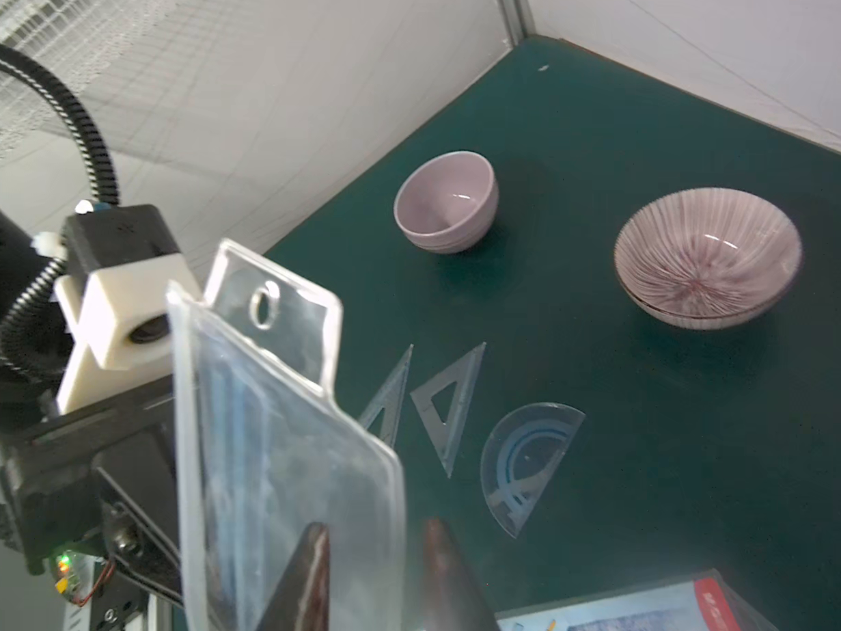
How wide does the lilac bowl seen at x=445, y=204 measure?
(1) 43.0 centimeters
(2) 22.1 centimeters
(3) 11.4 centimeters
3

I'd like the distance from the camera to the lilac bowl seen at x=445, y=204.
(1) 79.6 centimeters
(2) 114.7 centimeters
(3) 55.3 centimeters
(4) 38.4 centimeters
3

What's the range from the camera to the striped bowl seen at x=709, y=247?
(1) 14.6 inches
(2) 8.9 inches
1

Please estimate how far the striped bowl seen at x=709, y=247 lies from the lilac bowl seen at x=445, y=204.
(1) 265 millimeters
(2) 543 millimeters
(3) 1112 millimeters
1

